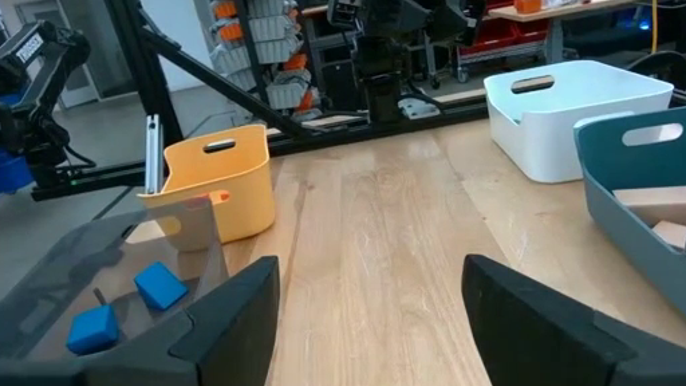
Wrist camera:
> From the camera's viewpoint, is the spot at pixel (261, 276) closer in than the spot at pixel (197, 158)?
yes
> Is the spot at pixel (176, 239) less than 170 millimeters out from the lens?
no
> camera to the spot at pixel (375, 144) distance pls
668 millimeters
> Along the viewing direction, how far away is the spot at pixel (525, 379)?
78 millimeters
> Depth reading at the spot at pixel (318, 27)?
2857 millimeters
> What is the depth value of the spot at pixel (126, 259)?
403 millimeters
